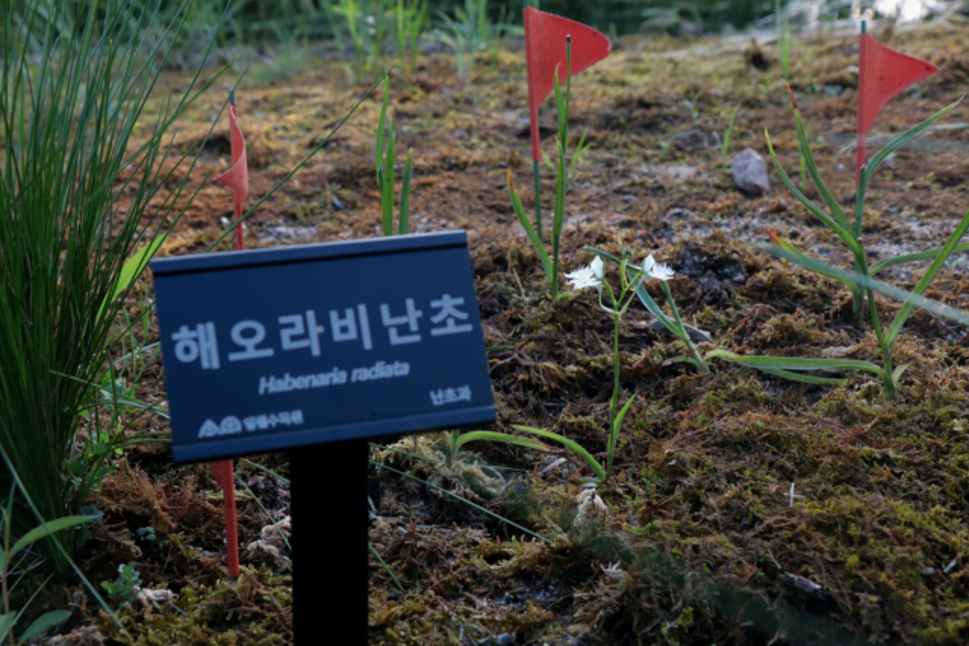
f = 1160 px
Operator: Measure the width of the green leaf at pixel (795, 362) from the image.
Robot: around 9 millimeters
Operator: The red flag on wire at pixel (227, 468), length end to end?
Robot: around 303 millimeters
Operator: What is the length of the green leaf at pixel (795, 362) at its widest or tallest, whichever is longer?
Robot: around 127 millimeters
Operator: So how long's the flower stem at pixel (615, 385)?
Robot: around 134 millimeters
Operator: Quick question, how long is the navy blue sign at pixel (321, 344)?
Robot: around 173 millimeters
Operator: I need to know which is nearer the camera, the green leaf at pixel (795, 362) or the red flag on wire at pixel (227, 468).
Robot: the red flag on wire
